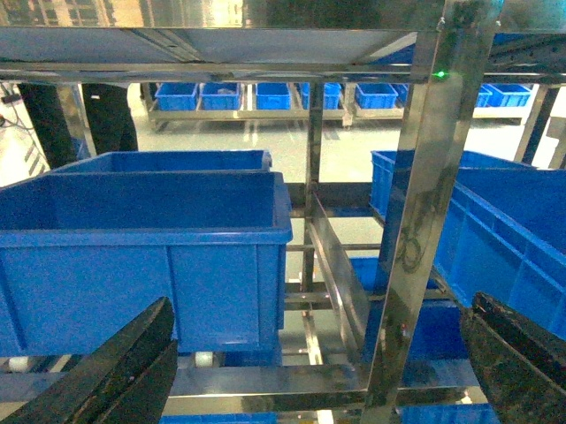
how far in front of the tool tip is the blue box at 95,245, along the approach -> Approximately 24.3 cm.
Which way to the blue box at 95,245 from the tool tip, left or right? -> Left.
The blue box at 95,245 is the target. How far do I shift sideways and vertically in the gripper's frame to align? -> 21.9 cm left, 14.6 cm down.
